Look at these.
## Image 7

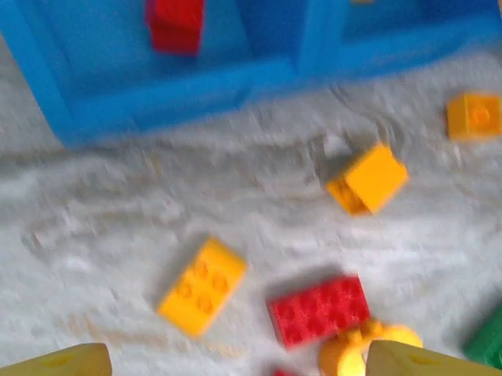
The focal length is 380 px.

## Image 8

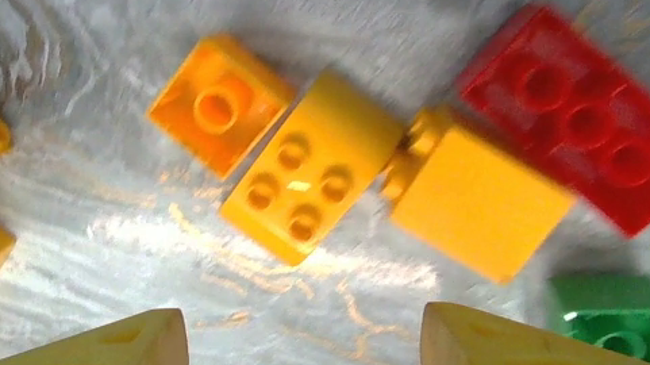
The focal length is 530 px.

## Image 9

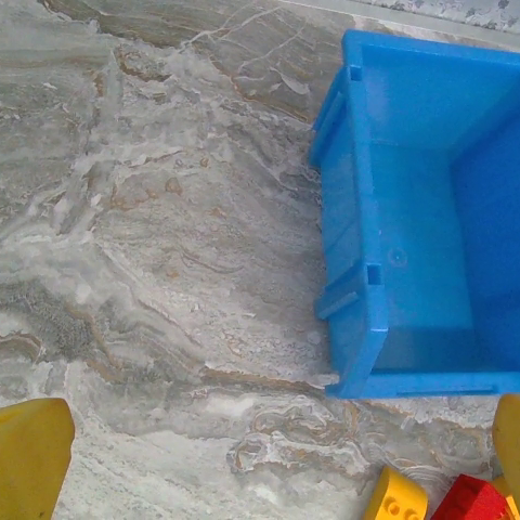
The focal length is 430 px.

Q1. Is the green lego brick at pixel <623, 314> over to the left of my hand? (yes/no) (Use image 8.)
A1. no

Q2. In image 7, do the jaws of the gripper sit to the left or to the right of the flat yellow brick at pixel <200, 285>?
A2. right

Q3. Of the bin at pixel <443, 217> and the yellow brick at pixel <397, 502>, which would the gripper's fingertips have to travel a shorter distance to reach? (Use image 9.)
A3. yellow brick

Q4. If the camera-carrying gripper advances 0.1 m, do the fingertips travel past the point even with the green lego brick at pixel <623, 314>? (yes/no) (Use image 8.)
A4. yes

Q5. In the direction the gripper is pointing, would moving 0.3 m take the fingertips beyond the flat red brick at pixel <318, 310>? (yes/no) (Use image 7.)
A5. yes

